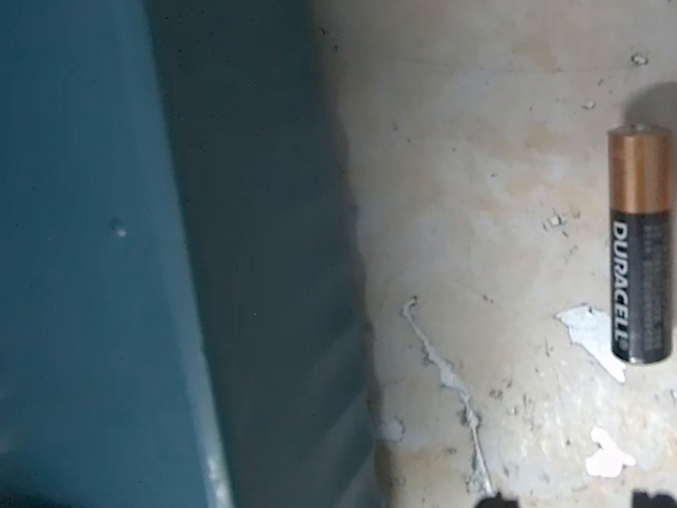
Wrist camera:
The surface at [75, 7] and the surface at [643, 171] sit about 153 millimeters from each other.
From the lens, the surface at [643, 171] is about 126 millimeters away.
Along the camera's viewing axis, the surface at [75, 7] is 196 millimeters out.
The camera's distance to the surface at [440, 406] comes out to 179 millimeters.
A string stretched from the surface at [438, 278] to the surface at [440, 406] would measure 32 millimeters.
